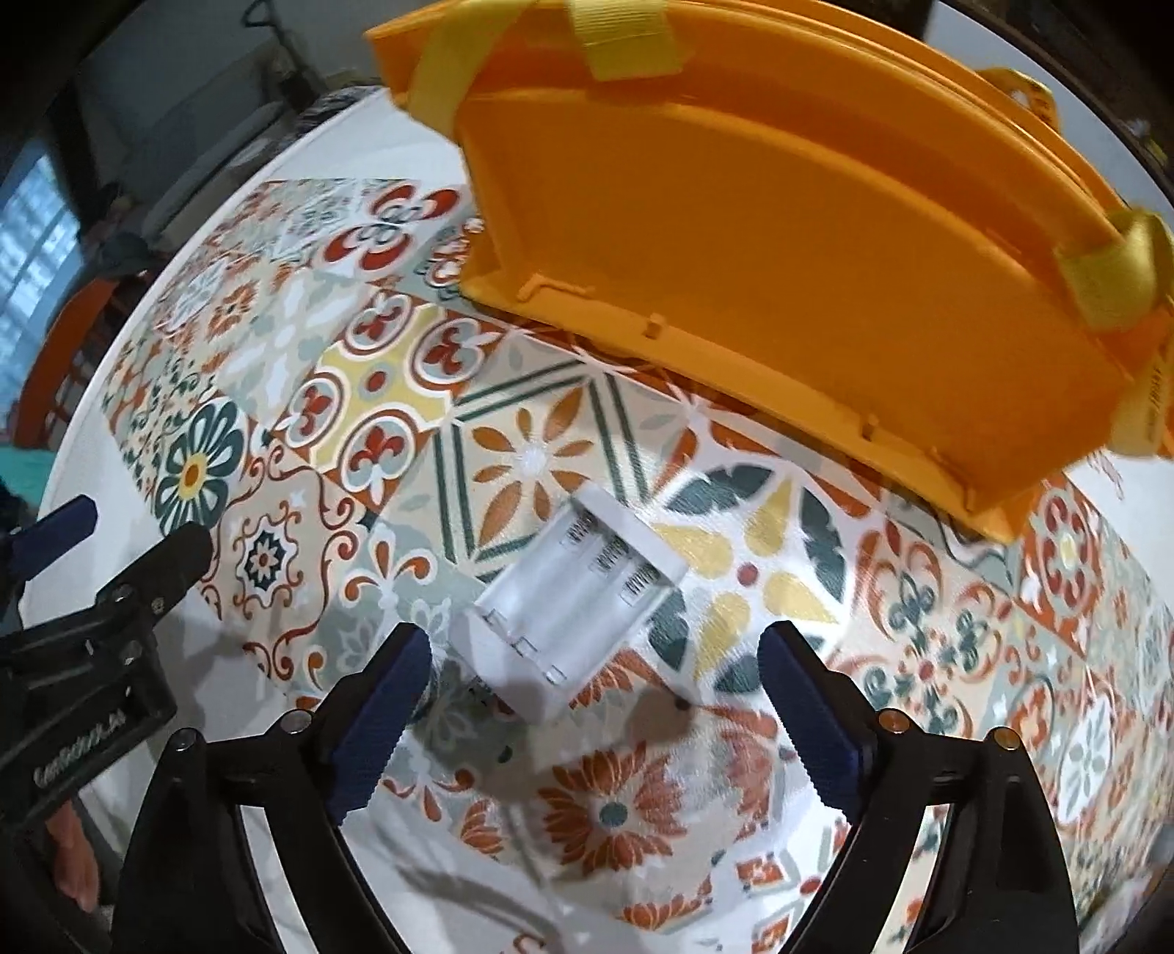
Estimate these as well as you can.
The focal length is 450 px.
Would the robot find the white battery holder seen at (569,610) too wide for its fingers, which open to 3 cm? True or false?
Answer: True.
Which horizontal direction should the orange bin seen at (771,242) be moved so that it is in the centre of the image, not off to one side?
Answer: Left.
Which way along the image's horizontal axis does the orange bin seen at (771,242) need to go to meet the white battery holder seen at (569,610)? Reply with left or right.
Answer: Left.
Tell me whether the orange bin seen at (771,242) needs to go down or up in the image to reach the white battery holder seen at (569,610).
Answer: Down.
